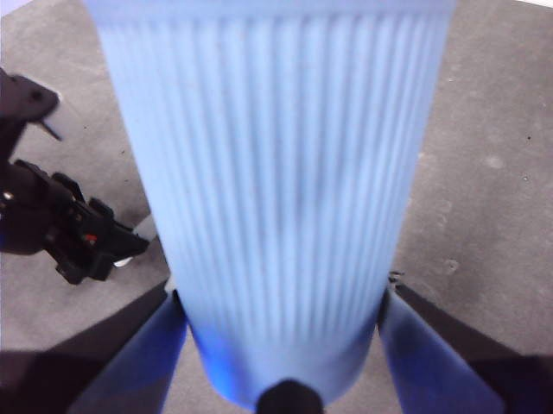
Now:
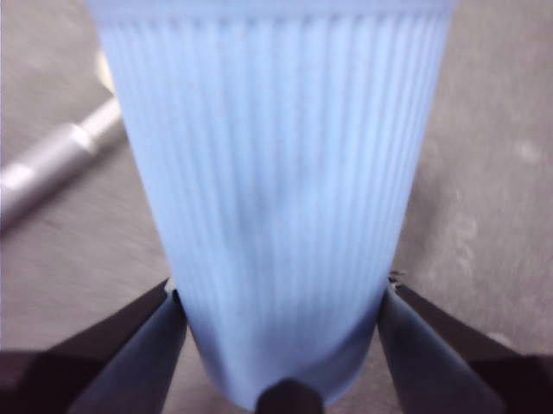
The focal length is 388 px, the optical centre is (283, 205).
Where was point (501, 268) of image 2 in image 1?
[461, 228]
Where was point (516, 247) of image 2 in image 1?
[472, 217]
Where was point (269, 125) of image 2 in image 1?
moved
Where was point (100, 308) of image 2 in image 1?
hidden
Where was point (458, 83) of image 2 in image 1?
[457, 114]
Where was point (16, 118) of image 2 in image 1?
hidden
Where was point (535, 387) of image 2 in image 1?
on the gripper
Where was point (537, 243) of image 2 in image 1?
[486, 216]
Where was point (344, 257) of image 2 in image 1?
moved
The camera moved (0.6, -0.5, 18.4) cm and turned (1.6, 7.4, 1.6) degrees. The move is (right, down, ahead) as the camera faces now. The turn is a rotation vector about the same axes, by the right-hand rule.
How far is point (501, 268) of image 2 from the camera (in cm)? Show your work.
In image 1: (461, 228)
Lens distortion: small
Without the rotation = (461, 228) rotated by (-1.6, -7.4, -1.6) degrees = (404, 233)
Disparity in x = 404 - 501 = -97 px
Pixels from centre = 404 - 283 = 121 px
Depth = (focal length × move right - pixels from centre × move ahead) / disparity = (388 × 0.6 - 121 × 18.4) / (-97) = (232.8 - 2226.4) / (-97) = -1993.6 / (-97) = 20.6 cm
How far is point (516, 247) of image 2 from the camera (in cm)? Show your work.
In image 1: (472, 217)
Lens distortion: small
Without the rotation = (472, 217) rotated by (-1.6, -7.4, -1.6) degrees = (414, 223)
Disparity in x = 414 - 516 = -102 px
Pixels from centre = 414 - 283 = 131 px
Depth = (focal length × move right - pixels from centre × move ahead) / disparity = (388 × 0.6 - 131 × 18.4) / (-102) = (232.8 - 2410.4) / (-102) = -2177.6 / (-102) = 21.3 cm
